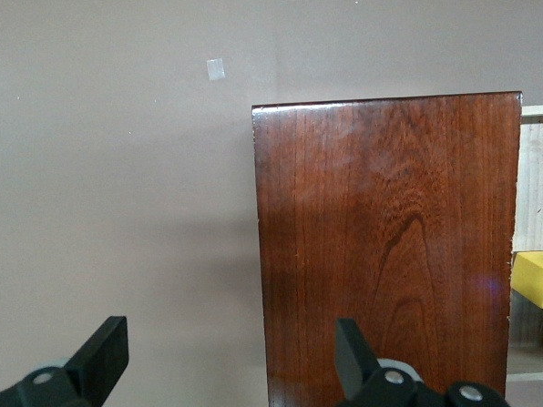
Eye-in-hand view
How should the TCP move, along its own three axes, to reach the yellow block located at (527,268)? Move the gripper 33.4 centimetres right, 4.9 centimetres down and 24.8 centimetres forward.
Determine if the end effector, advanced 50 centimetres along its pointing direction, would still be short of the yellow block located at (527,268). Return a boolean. False
